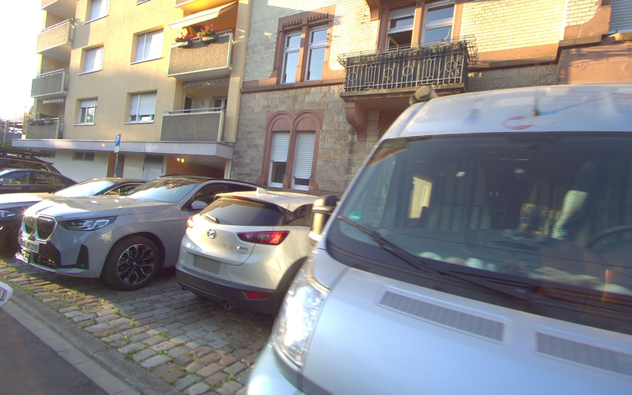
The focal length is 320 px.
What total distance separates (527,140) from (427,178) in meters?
2.04

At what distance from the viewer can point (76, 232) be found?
13.2 feet

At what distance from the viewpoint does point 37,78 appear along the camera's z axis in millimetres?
21058

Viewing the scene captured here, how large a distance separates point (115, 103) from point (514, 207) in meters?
17.6

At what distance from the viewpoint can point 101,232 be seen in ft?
13.3

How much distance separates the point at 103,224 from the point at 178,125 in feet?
31.8

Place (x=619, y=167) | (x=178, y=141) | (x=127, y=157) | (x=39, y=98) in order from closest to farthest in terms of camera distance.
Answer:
(x=619, y=167), (x=178, y=141), (x=127, y=157), (x=39, y=98)

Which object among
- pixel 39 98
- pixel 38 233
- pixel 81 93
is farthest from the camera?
pixel 39 98

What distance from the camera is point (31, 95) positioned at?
2078 centimetres

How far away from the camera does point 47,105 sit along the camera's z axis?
2052cm

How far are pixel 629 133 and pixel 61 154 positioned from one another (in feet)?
79.6

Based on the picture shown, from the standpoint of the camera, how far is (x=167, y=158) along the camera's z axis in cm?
1385

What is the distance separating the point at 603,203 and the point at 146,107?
54.8 ft

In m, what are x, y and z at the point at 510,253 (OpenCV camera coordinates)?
(0.79, 0.18, 1.32)

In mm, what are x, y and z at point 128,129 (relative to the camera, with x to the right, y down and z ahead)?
(-8909, -3482, 15306)

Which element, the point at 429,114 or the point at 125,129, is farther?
the point at 125,129

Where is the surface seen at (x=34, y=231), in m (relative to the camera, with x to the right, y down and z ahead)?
(-3.63, 0.31, 4.17)

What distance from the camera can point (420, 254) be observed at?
11.4 ft

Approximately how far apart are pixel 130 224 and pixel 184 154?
27.3ft

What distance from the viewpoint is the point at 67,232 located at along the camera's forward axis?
158 inches

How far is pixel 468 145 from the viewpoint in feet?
6.27

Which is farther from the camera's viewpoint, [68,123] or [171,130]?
[68,123]

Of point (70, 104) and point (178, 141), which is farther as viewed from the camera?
point (70, 104)
